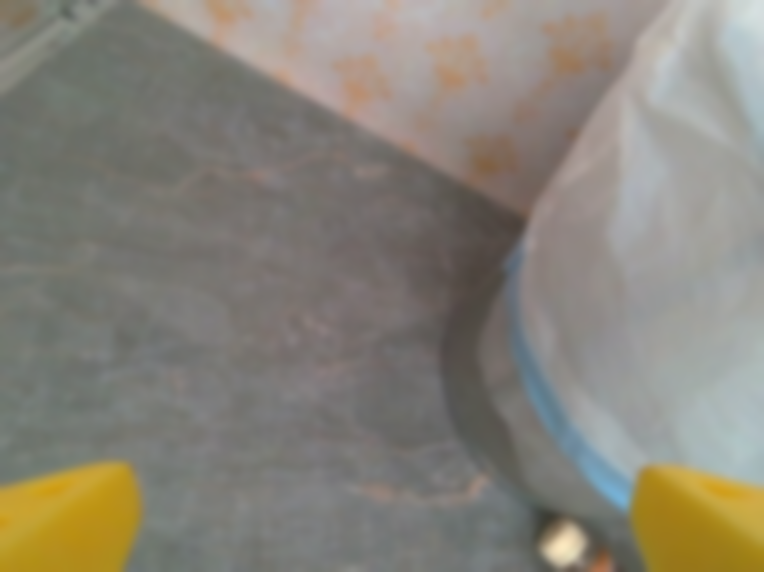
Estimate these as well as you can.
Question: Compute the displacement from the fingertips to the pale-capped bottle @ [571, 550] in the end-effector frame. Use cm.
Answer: In gripper coordinates, the offset from the fingertips to the pale-capped bottle @ [571, 550] is 13.0 cm right, 22.9 cm down and 16.6 cm forward.

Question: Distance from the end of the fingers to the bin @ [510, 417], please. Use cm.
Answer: The gap between the jaw tips and the bin @ [510, 417] is about 24.6 cm.

